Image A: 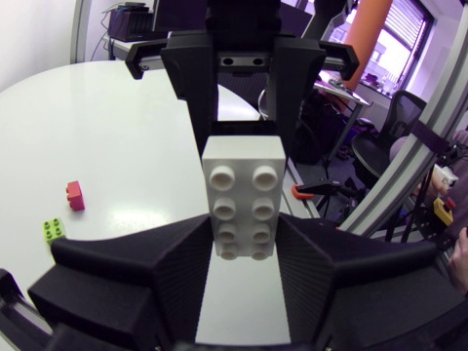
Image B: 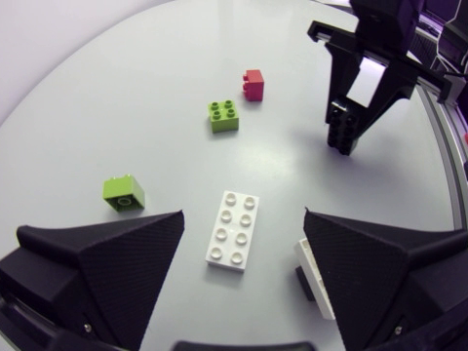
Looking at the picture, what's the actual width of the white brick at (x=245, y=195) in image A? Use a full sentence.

The white brick at (x=245, y=195) in image A is approximately 30 mm in width.

